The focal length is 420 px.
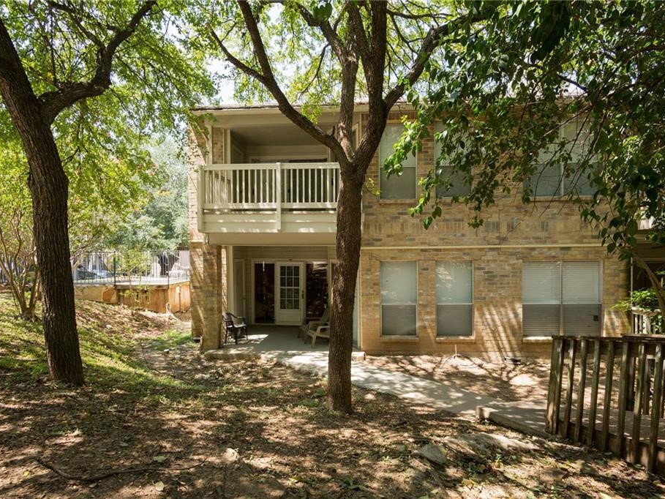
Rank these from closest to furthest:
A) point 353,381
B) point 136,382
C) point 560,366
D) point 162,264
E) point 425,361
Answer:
point 560,366 < point 136,382 < point 353,381 < point 425,361 < point 162,264

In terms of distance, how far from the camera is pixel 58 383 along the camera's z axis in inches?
218

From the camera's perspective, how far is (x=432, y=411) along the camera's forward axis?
21.0 ft

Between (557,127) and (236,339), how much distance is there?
9.15 m

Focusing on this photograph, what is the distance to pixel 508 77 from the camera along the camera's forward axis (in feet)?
11.7

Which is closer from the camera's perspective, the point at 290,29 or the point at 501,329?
the point at 290,29

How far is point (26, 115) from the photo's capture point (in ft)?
17.2

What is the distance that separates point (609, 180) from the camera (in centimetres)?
443

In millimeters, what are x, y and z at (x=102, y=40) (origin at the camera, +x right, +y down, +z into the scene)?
(-4329, -3945, 8085)

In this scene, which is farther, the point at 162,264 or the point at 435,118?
the point at 162,264

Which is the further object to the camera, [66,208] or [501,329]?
[501,329]

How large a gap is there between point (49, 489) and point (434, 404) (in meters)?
5.25

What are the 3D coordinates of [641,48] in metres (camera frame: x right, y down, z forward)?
(2.61, -1.70, 3.48)

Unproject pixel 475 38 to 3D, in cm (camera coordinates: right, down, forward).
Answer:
(118, -174, 343)

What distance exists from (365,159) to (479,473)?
4003 mm

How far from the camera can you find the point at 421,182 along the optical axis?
16.3 ft

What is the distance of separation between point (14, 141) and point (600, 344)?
1013 centimetres

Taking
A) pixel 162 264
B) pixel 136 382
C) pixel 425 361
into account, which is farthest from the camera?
pixel 162 264

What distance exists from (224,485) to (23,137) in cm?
484

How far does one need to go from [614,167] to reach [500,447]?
3205mm

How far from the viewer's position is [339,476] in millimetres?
3914

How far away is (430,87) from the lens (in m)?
5.82

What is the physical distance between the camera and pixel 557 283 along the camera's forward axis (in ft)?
32.0
